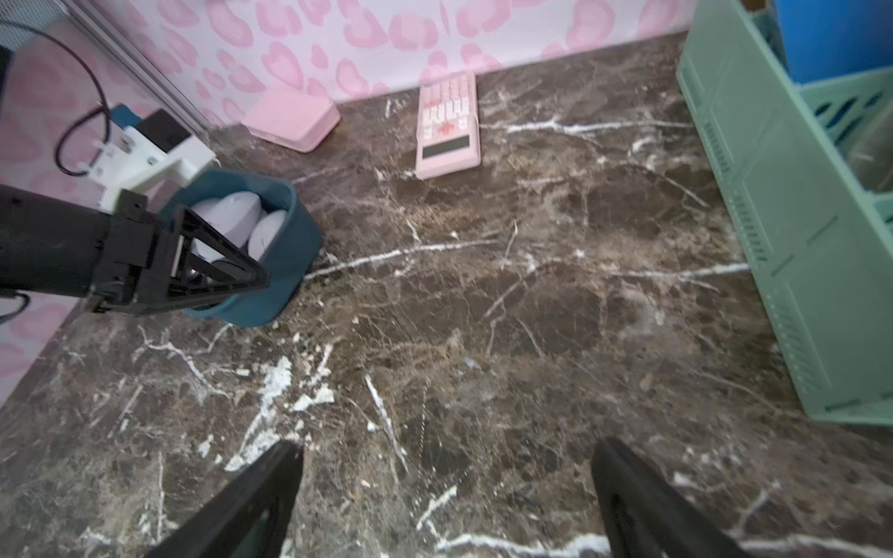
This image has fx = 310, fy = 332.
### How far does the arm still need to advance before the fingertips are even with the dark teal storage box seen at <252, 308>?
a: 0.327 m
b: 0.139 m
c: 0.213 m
c

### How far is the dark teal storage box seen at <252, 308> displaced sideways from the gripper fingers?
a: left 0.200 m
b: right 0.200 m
a

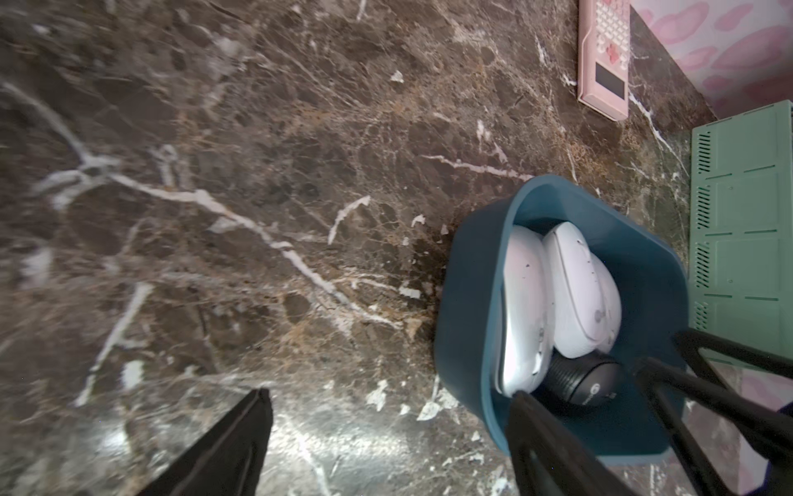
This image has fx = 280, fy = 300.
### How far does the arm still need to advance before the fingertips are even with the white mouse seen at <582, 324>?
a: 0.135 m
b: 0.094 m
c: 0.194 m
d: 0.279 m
b

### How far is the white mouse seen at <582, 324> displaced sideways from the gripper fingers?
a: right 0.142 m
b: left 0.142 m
a

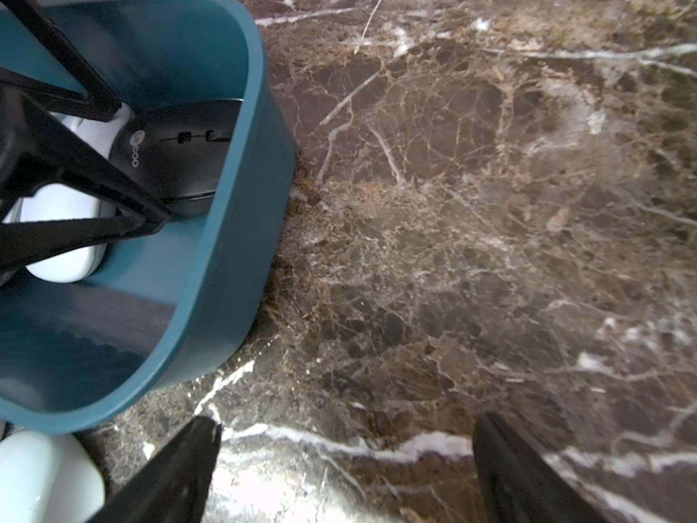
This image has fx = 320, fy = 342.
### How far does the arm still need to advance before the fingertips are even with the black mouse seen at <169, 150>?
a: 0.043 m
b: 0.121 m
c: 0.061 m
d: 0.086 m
b

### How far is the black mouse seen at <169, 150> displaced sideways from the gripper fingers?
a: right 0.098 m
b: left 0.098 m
b

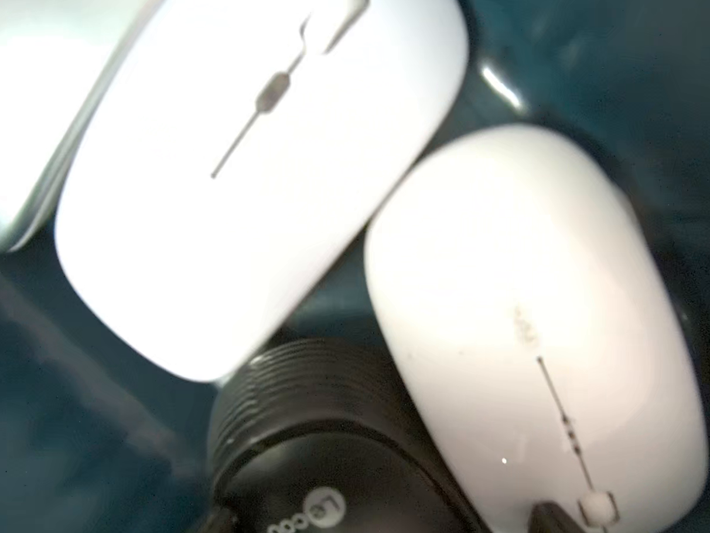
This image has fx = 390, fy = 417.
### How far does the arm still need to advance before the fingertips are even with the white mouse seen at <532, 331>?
0.007 m

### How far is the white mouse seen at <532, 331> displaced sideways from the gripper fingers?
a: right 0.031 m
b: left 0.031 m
a

